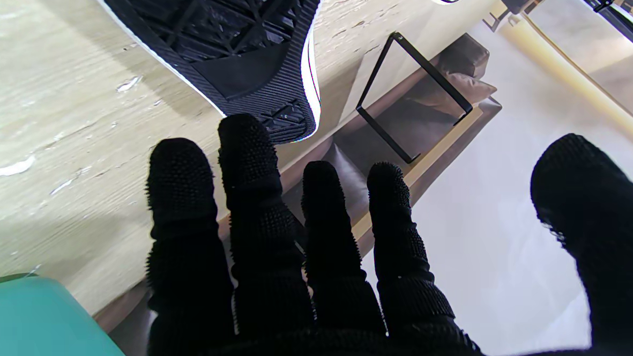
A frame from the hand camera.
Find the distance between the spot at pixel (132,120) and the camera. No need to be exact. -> Roughly 0.20 m
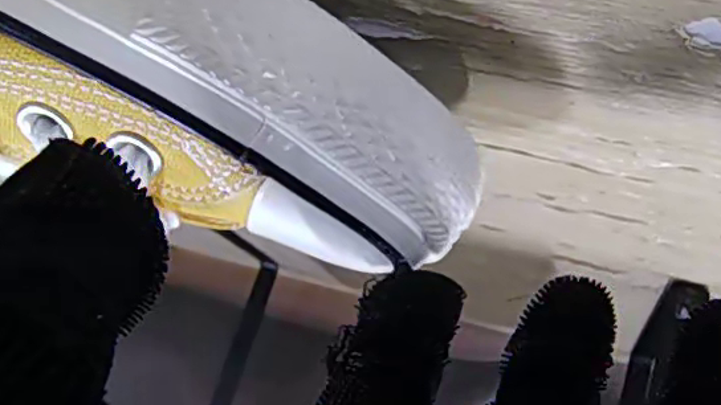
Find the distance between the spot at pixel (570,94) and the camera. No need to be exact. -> Roughly 0.16 m
